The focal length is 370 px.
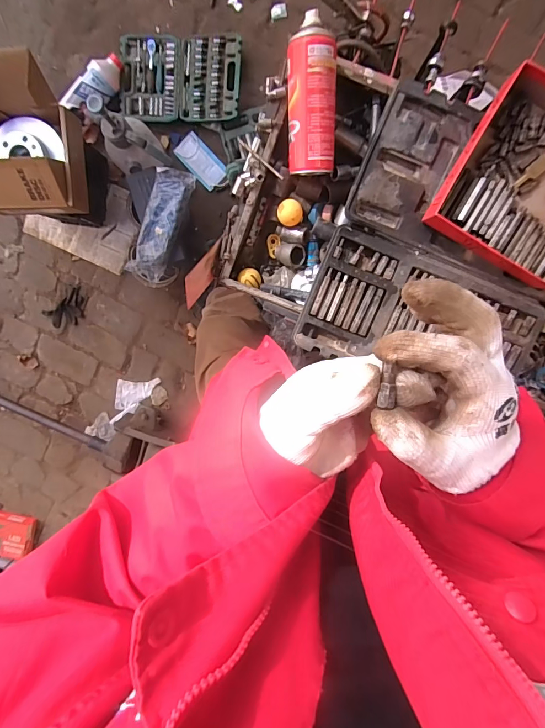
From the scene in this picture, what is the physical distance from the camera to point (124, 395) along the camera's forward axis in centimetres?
134.1

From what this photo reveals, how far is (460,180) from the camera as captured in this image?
0.511 m

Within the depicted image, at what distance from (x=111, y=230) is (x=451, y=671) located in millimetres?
1412

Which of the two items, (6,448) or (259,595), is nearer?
(259,595)

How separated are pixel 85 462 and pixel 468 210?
4.756ft

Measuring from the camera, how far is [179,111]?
1167mm

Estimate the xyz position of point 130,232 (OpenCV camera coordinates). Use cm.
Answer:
(-48.9, -45.1, 127.9)

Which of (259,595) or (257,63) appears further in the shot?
(257,63)

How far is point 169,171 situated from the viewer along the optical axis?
1038 mm

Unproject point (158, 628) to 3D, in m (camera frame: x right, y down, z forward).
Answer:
(-0.047, 0.109, 0.154)

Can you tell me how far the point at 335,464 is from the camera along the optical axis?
10.77 inches

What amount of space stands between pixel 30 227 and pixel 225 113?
2.518 feet

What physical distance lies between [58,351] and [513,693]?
1476mm

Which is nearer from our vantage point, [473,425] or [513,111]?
[473,425]

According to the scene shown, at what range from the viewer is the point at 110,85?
115.4cm

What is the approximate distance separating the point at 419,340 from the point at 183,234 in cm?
116.5

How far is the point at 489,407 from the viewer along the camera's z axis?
220mm

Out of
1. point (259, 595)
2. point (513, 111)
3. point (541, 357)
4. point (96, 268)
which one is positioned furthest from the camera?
point (96, 268)

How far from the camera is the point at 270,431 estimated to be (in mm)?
252

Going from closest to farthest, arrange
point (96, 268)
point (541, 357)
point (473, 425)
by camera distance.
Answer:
point (473, 425)
point (541, 357)
point (96, 268)

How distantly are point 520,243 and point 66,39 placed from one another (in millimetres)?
1493

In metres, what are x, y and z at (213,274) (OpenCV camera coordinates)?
(-0.094, -0.143, 0.596)

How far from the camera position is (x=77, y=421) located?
137.2 cm
